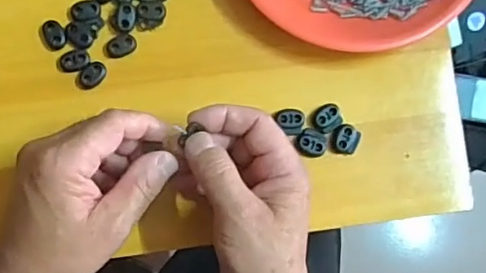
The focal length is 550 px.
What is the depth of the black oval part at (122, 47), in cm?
39.8
